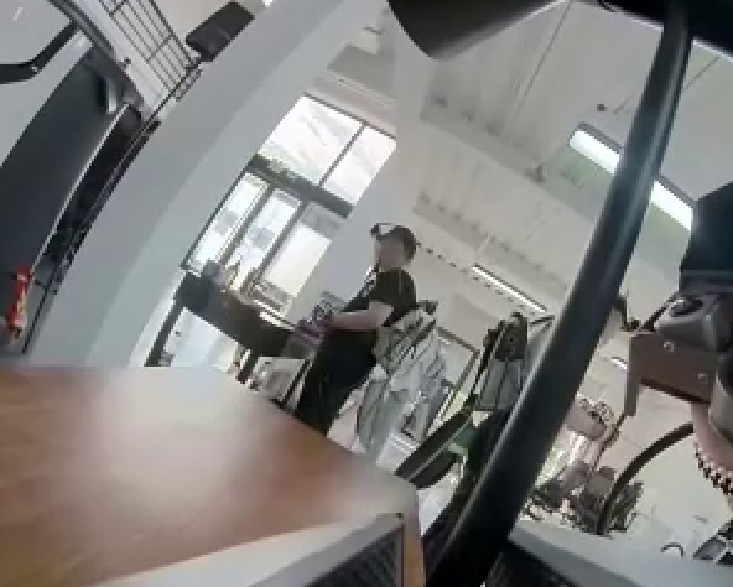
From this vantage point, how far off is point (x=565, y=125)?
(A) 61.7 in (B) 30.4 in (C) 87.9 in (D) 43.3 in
(C)
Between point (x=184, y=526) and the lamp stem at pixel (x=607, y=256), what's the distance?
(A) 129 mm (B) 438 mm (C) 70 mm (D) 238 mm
(B)
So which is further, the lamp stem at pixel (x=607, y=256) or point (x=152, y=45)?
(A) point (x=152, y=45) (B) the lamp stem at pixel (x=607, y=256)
(A)
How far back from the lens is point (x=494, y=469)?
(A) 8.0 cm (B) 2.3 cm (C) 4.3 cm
(A)
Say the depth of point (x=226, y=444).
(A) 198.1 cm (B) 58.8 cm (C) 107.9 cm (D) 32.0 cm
(B)
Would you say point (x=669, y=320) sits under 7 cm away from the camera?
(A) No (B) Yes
(A)
